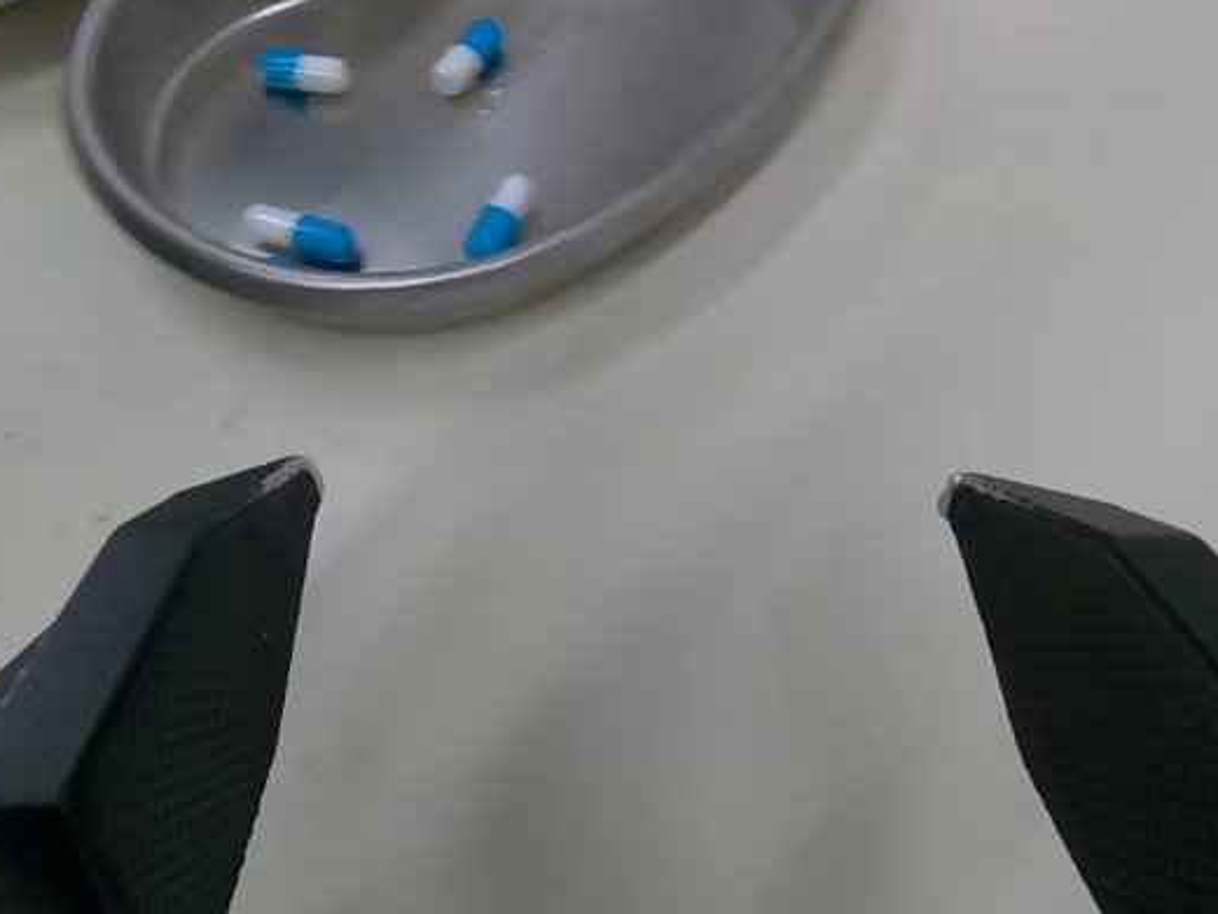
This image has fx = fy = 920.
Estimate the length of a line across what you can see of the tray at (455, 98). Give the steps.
True span ≈ 13.4 cm
Opposite edges: (68, 98), (803, 98)
Span in the image = 803 - 68 = 735 px
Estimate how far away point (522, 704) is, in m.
0.136
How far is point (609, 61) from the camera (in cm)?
20.1
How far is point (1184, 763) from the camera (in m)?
0.065
